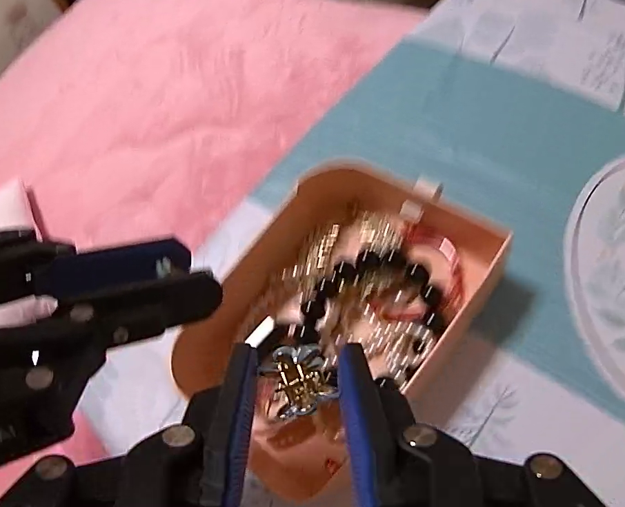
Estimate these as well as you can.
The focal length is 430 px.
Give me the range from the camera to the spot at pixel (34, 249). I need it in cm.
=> 13.2 cm.
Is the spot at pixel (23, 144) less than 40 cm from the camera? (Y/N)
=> N.
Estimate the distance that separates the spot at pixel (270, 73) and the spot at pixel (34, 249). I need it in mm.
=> 575 mm.
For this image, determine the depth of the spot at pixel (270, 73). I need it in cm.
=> 62.9 cm.
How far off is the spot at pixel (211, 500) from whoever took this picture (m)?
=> 0.066 m.
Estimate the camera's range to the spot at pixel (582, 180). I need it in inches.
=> 10.1 in.
